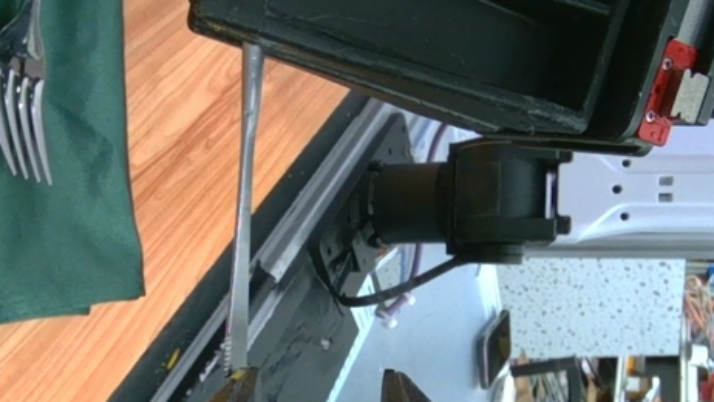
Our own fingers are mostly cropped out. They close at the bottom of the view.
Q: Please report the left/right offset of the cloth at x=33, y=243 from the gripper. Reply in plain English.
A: 10.1 centimeters left, approximately.
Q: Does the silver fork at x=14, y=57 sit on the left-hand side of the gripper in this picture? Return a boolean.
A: True
